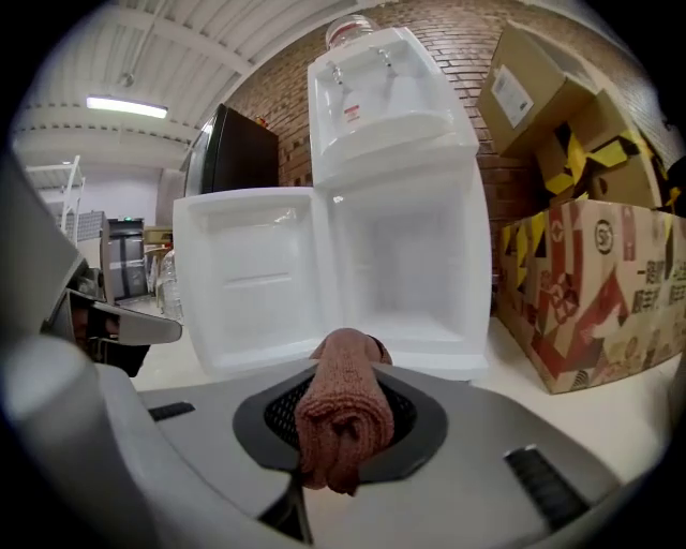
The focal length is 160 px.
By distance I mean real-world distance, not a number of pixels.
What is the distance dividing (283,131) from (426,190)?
1.055 metres

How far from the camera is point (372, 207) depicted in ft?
1.163

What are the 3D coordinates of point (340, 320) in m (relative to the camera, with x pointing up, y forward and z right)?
(-0.092, 0.331, -0.009)

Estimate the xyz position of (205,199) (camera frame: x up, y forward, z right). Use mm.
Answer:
(139, 225, -254)

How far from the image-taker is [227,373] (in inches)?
9.77

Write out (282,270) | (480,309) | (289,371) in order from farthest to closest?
(282,270), (480,309), (289,371)

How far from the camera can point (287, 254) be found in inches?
12.70

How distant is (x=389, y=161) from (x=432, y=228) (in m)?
0.223

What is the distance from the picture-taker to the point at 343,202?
32.1 centimetres

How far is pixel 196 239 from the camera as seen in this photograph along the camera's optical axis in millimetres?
241

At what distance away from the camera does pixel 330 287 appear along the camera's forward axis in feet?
1.054

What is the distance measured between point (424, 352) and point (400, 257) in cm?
25.4

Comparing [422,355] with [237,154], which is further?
[237,154]

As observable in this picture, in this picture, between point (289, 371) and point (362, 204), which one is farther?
point (362, 204)

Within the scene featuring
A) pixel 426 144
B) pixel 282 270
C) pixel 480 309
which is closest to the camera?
pixel 426 144

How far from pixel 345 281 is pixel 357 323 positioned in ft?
0.337

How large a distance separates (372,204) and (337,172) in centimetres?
10.6

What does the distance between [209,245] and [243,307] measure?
0.141 meters

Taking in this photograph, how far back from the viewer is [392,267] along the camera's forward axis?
44.8 centimetres

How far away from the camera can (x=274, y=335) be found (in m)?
0.316

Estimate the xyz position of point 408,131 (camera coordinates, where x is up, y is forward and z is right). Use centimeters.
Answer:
(22.5, 19.3, 10.0)

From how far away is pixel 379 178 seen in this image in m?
0.268
